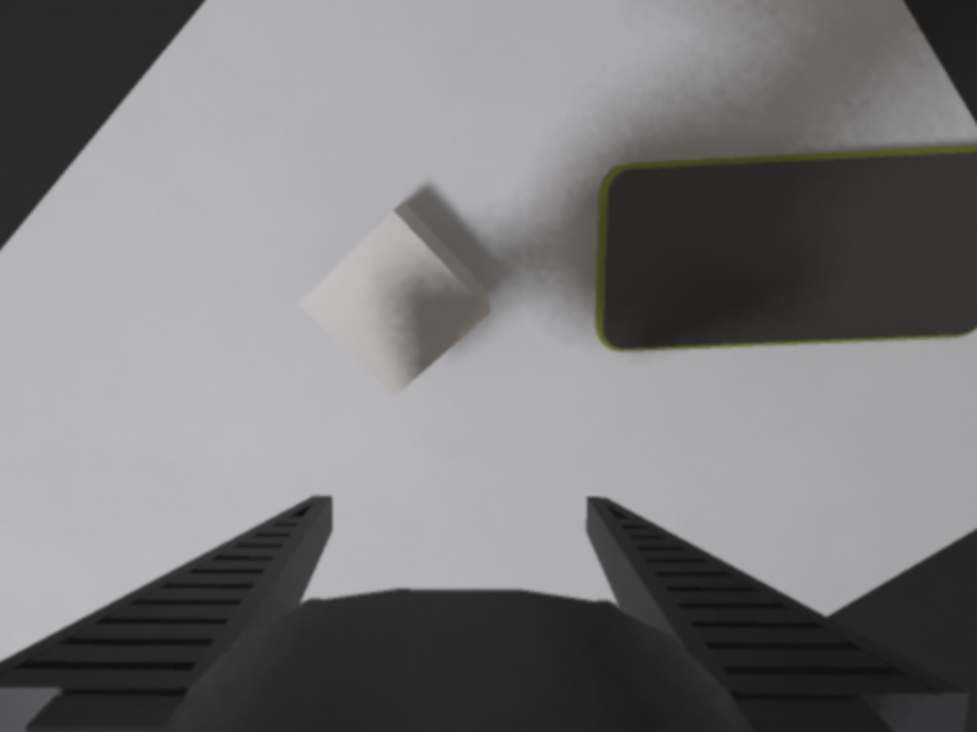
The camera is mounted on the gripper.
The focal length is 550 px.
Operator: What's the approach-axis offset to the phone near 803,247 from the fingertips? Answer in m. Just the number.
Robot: 0.071
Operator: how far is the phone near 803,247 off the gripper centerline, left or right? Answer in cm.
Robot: 12.8 right
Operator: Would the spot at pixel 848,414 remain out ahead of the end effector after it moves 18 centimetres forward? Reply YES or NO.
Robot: NO.
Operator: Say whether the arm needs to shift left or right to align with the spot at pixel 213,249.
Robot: left
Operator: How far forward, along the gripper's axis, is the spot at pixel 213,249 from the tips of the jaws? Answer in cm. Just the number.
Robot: 8.2
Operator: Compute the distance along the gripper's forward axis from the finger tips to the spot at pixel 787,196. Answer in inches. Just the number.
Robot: 2.6
